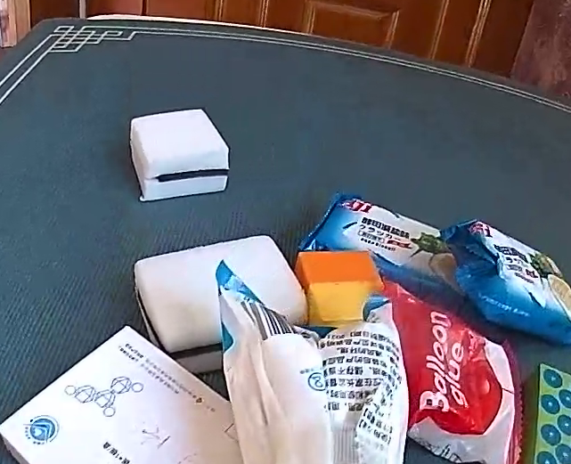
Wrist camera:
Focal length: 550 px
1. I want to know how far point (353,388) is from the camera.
14.2 centimetres
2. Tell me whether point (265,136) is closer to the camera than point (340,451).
No
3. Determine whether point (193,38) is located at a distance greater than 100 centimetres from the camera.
No
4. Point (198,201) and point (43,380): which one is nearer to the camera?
Point (43,380)
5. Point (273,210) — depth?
30.1 centimetres
